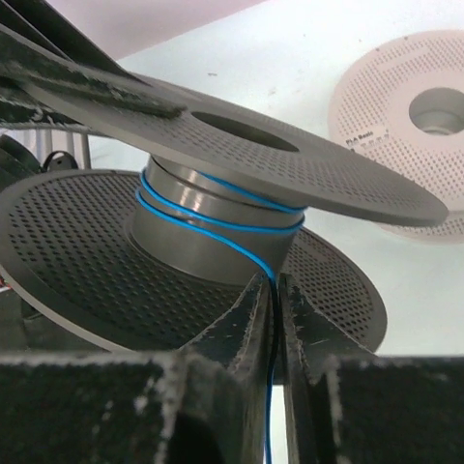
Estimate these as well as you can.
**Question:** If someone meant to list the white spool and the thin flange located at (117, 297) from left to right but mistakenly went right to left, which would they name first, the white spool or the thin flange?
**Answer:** The white spool.

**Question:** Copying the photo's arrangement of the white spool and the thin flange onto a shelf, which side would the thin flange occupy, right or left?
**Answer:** Left.

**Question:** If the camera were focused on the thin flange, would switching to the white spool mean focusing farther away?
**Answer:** Yes.

